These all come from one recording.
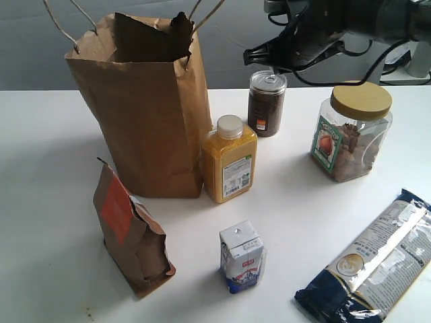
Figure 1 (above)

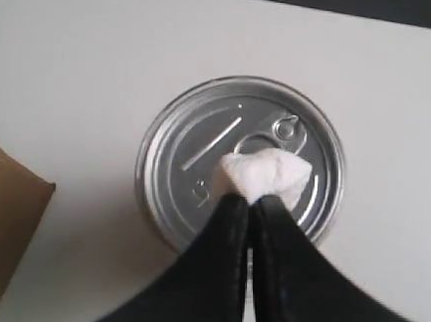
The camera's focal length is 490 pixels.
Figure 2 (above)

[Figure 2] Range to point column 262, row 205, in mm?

109mm

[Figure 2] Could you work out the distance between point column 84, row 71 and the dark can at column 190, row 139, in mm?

170mm

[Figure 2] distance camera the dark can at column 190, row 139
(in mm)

171mm

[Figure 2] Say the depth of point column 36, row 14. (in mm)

329mm

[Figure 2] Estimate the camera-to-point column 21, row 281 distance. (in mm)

283mm

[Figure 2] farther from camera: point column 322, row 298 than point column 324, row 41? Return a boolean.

false

